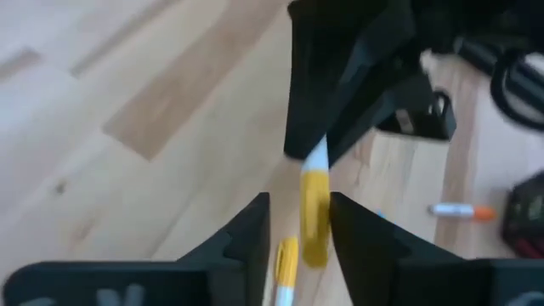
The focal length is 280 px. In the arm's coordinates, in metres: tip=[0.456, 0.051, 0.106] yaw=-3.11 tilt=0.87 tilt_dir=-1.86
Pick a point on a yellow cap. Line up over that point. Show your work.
Yellow cap: at (314, 216)
Where the gripper would land: (299, 201)
Offset right in the image ≈ 0.005 m
Offset up in the image ≈ -0.006 m
Image right, in the arm's axes = (cos(yaw), sin(yaw)) = (cos(-3.11), sin(-3.11)) = (-1.000, -0.032)
Image up, in the arm's axes = (-sin(yaw), cos(yaw)) = (0.032, -1.000)
Move = offset right × image right + offset up × image up = 0.005 × (-1.000, -0.032) + (-0.006) × (0.032, -1.000) = (-0.005, 0.006) m
Target = tip + move = (0.456, 0.051) + (-0.005, 0.006) = (0.451, 0.057) m
Length of the move = √((-0.005)² + 0.006²) = 0.008 m
Lined up already (within 0.02 m)? 0.008 < 0.02, so yes
